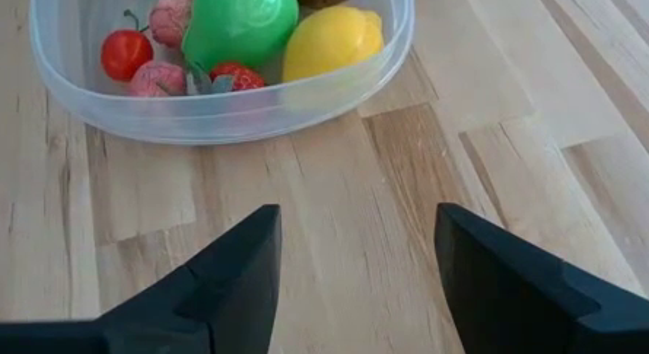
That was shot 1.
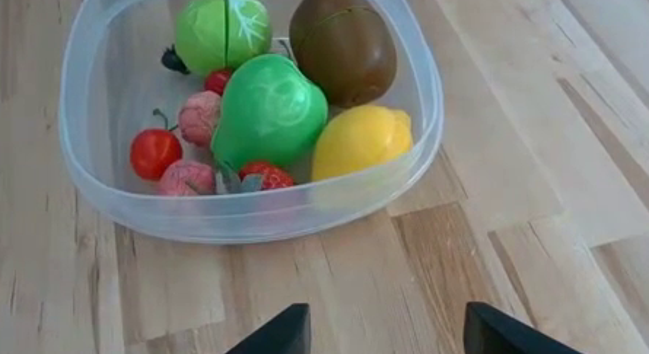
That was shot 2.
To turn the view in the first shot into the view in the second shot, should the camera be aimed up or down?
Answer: up
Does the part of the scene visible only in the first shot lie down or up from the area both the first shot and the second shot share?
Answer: down
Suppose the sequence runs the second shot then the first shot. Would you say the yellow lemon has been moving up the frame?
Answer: yes
